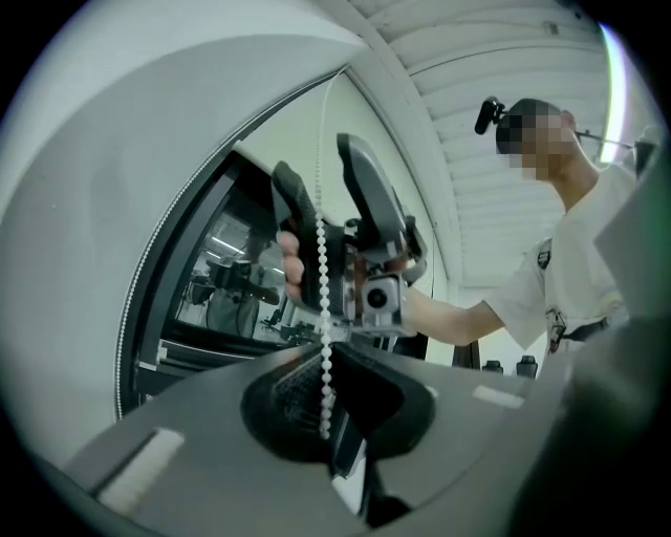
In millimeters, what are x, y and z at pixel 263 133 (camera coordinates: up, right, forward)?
(273, -144, 249)

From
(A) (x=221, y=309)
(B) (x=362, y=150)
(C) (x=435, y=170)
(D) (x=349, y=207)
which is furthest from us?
(C) (x=435, y=170)

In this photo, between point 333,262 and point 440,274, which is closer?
point 333,262

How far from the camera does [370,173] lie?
0.306ft

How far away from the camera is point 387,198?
0.108 m

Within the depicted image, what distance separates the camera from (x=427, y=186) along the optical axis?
1.146 m

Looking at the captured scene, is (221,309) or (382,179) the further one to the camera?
(221,309)

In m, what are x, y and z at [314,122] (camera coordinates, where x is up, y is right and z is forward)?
(0.414, -0.057, 0.354)

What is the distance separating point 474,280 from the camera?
2.691 meters

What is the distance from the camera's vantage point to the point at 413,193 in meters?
1.044

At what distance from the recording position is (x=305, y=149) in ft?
1.077

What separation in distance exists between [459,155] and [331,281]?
5.647 ft

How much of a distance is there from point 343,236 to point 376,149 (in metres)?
0.755

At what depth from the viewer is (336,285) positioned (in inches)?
5.58

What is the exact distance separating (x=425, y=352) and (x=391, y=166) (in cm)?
138.3

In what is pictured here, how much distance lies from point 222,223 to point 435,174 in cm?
150.5

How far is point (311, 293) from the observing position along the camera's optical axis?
0.134m
